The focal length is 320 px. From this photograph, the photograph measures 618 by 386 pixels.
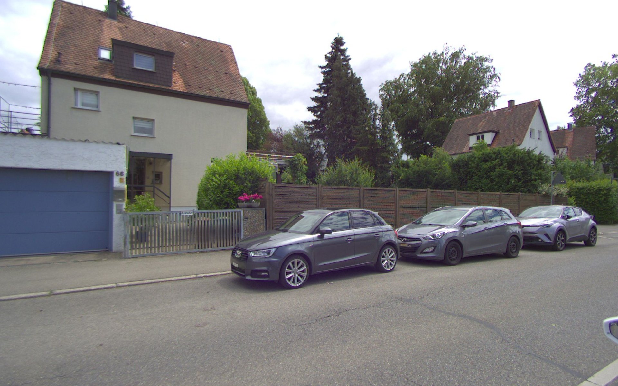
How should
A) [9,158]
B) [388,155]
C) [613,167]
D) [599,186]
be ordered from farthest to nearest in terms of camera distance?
[613,167] → [388,155] → [599,186] → [9,158]

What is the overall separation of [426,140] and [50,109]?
4762 centimetres

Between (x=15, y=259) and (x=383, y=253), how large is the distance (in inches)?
353

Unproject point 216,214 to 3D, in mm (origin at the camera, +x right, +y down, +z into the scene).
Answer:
(-2784, 547, 9277)

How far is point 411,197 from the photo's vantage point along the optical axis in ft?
44.6

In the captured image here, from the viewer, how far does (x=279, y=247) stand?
578 centimetres

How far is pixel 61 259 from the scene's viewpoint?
793cm

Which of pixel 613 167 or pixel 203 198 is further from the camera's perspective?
pixel 613 167

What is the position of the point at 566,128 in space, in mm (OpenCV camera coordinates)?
(36287, -9162, 45175)

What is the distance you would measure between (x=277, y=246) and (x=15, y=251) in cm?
728

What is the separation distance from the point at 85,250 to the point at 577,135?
184 feet

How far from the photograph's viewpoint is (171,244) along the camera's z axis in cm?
858

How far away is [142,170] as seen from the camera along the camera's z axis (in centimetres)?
1578

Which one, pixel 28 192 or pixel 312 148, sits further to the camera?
pixel 312 148

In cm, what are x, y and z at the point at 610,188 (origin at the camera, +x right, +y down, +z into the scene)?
(2245, -51, 2383)

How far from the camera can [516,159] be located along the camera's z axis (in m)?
20.3

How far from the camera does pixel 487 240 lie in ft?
28.7

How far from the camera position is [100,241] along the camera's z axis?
354 inches

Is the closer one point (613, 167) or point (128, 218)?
point (128, 218)

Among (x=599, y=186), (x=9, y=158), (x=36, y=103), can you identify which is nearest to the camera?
(x=9, y=158)

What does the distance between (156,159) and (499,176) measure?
2020 cm

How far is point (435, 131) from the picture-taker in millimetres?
47200

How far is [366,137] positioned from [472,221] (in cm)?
2480
